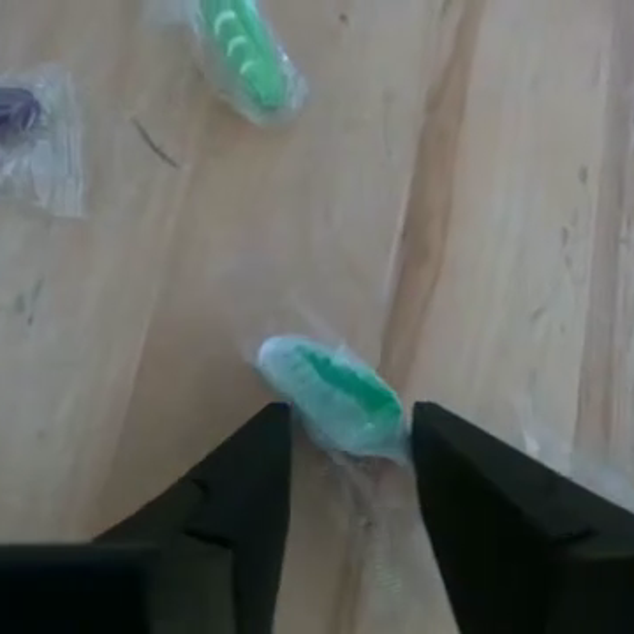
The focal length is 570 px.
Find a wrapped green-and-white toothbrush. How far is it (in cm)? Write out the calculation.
Location: (333, 391)
Edge pixels: (310, 340), (417, 597)
Apparent size = √((417 - 310)² + (597 - 340)²) = 278 px
True size ≈ 5.1 cm
Distance from the camera = focal length × true size / apparent size = 570 × 5.1 / 278 = 10.5 cm
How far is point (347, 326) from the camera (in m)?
0.11
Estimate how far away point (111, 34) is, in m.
0.11
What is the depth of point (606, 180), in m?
0.13
